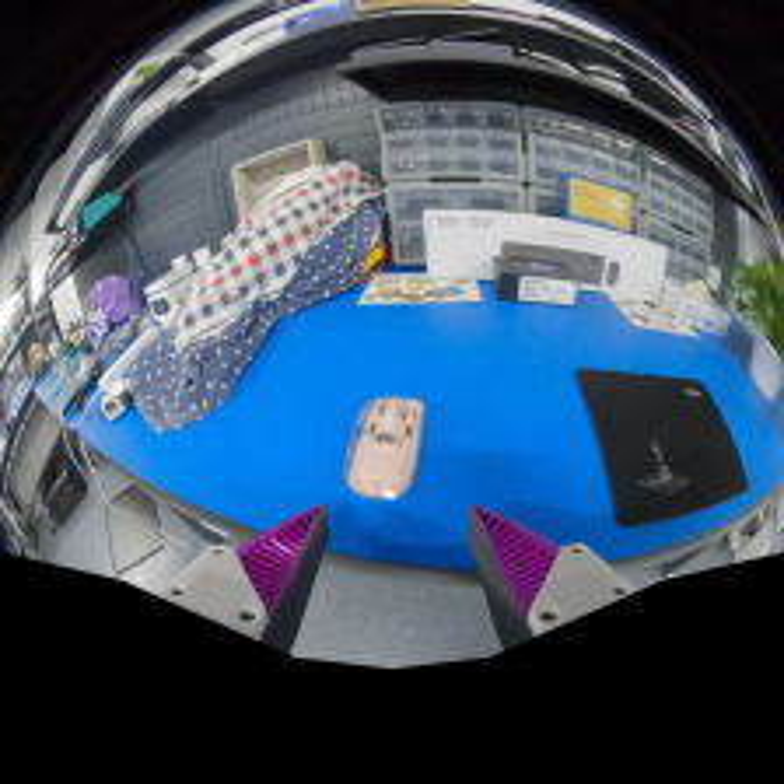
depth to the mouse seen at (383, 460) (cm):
24.2
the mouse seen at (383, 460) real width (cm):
5.7
